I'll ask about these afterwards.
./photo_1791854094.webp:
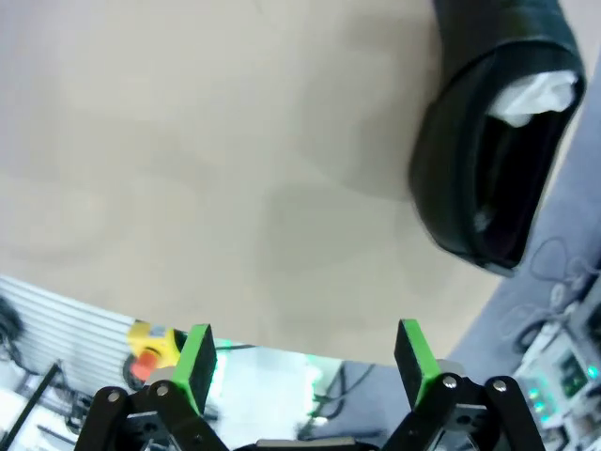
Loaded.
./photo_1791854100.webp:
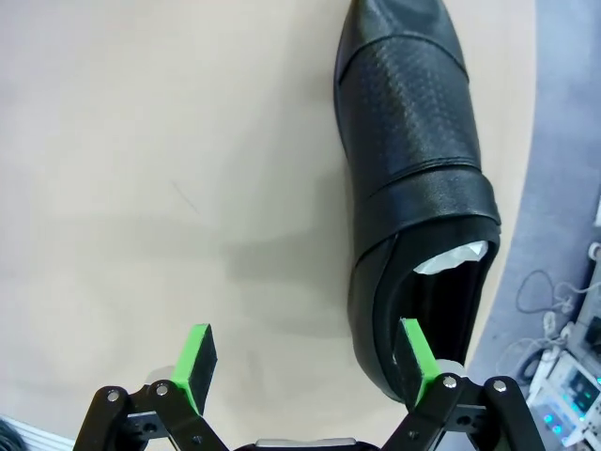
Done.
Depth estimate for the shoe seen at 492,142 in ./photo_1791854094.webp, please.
about 18.0 cm

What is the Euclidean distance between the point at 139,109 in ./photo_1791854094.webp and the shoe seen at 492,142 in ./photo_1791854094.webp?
about 23.8 cm

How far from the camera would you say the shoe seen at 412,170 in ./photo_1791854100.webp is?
about 14.6 cm

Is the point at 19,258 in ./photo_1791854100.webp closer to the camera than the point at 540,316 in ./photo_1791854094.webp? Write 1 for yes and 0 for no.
1

